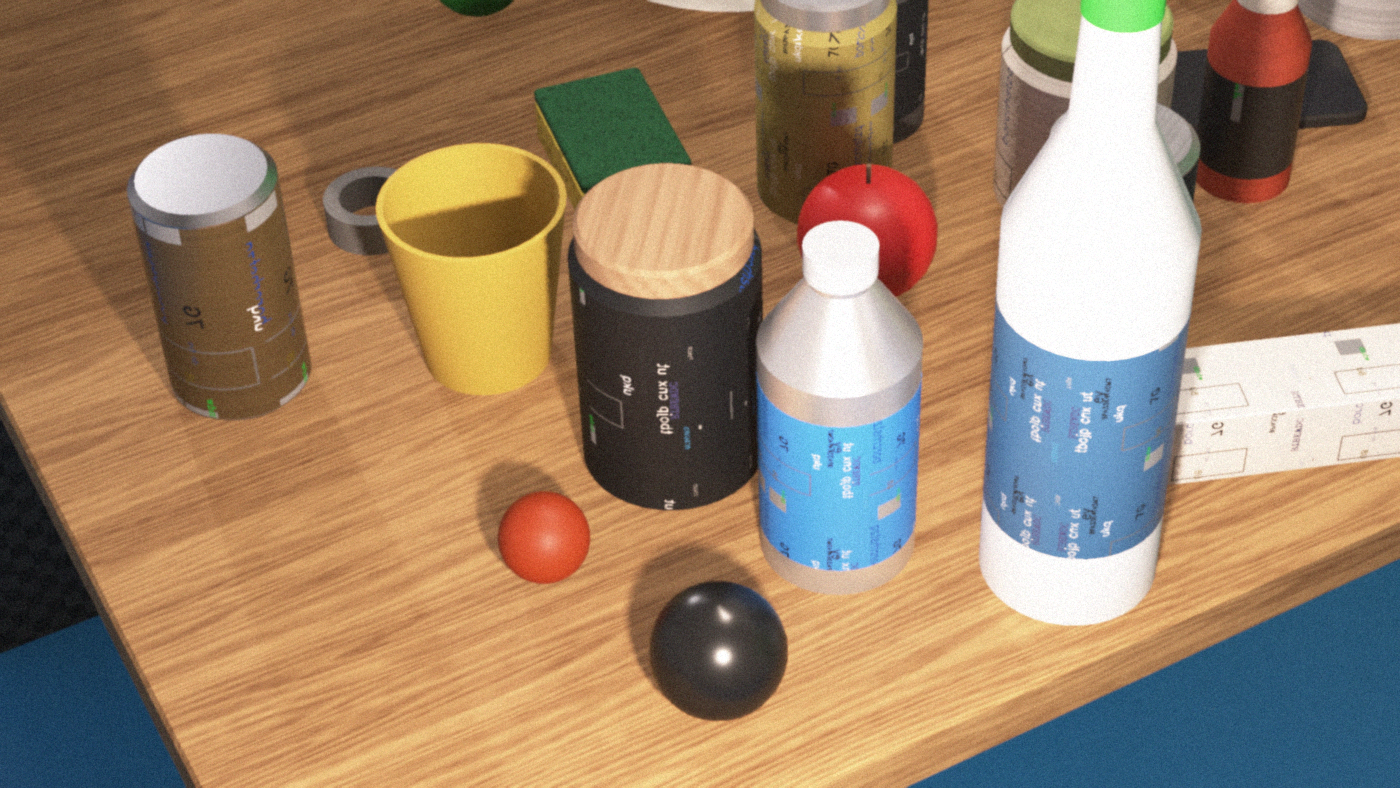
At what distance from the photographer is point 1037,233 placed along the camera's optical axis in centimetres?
95.1

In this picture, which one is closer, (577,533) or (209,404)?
(577,533)

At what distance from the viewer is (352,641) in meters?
1.07

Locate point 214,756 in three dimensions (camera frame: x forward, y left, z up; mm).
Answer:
(1031, 197, -147)

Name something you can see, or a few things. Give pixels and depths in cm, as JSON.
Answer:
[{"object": "bottle", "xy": [1089, 339], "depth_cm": 96.2}, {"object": "ball", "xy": [544, 537], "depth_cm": 106.9}]

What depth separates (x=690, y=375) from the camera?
1.07 meters

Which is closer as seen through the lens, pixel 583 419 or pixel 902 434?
pixel 902 434

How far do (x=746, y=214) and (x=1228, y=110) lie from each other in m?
0.31

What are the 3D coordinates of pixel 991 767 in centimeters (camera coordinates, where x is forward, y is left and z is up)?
(208.6, -23.9, -30.7)

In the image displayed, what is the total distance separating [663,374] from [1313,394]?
289 mm

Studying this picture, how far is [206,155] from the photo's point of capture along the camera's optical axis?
1.13 metres

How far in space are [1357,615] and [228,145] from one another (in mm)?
1354

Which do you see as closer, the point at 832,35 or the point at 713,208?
the point at 713,208

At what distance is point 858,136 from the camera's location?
1228 mm

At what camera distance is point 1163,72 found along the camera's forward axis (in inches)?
47.40

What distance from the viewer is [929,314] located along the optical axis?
4.001ft

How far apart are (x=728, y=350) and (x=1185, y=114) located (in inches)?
14.53

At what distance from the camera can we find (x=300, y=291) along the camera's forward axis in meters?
1.25
